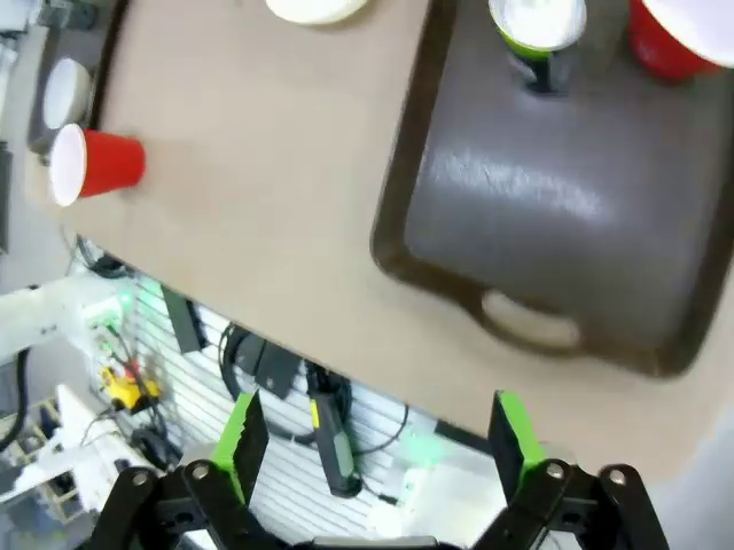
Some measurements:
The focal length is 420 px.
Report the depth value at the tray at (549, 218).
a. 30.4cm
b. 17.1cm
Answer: a. 30.4cm
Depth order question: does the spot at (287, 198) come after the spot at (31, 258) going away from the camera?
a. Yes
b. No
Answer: b. No
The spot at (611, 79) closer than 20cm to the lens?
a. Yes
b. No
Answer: b. No
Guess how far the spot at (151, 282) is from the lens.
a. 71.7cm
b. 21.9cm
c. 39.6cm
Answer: a. 71.7cm
